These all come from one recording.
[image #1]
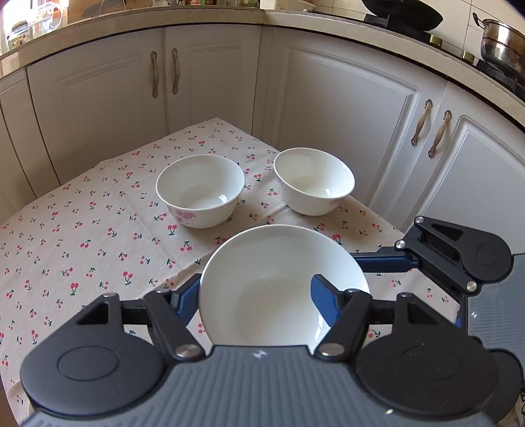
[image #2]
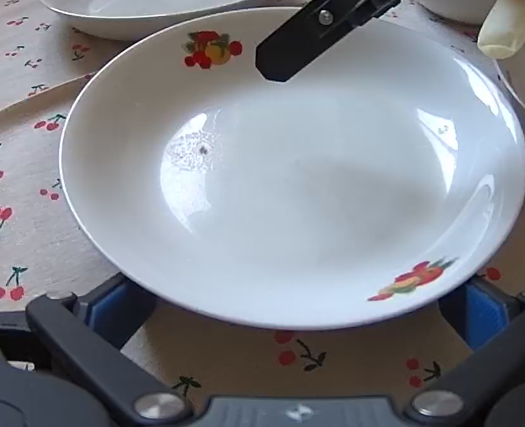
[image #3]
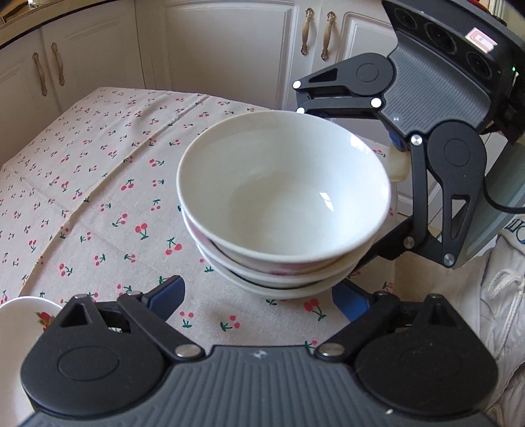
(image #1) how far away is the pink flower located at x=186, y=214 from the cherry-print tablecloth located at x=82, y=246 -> about 15.5 centimeters
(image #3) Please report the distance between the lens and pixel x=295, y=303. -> about 16.3 centimeters
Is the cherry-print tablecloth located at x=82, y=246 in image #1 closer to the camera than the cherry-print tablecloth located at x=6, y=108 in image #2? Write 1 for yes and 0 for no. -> 0
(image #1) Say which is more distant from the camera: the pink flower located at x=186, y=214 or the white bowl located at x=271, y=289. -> the pink flower
